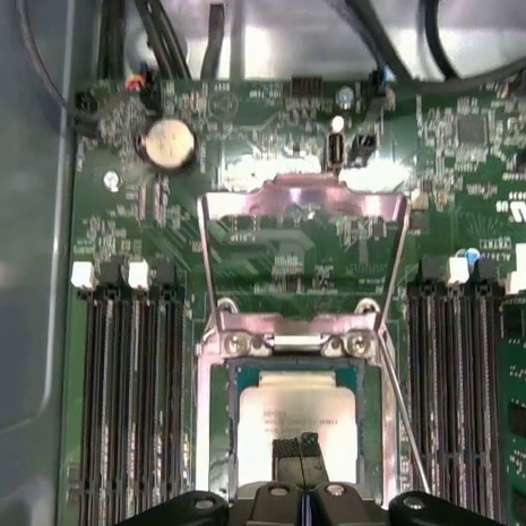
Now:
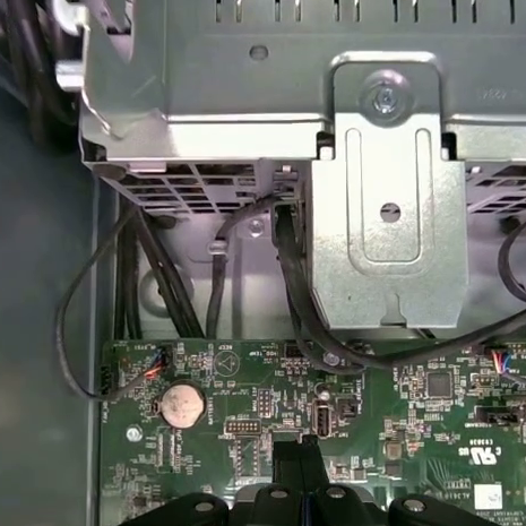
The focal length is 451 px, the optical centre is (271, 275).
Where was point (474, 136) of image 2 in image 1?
out of view
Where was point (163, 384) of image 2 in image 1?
[149, 127]
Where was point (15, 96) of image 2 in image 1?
out of view
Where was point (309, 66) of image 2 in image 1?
out of view
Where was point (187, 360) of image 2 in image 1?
[177, 101]
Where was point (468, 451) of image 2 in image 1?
[508, 207]
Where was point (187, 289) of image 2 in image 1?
[179, 41]
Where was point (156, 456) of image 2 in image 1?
[138, 207]
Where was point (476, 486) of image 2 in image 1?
[518, 246]
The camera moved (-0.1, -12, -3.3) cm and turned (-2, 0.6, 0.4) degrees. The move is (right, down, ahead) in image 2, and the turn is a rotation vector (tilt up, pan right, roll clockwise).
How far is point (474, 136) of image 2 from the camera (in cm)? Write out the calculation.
Match in image 1: out of view, so can't triangulate
Depth by eye ≈ 14.2 cm
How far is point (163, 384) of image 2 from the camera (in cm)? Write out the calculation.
Match in image 1: (149, 127)
Lens distortion: small
Corrected for the turn = (149, 127) rotated by (2, -0.6, -0.4) degrees = (141, 110)
Disparity in y = 110 − 384 = -274 px
Pixels from centre = 110 − 275 = -165 px
Depth = (focal length × move down − pixels from centre × move ahead) ÷ disparity = (451 × (-12) − (-165) × (-3.3)) ÷ (-274) = (-5412 − 544.5) ÷ (-274) = -5956.5 ÷ (-274) = 21.7 cm
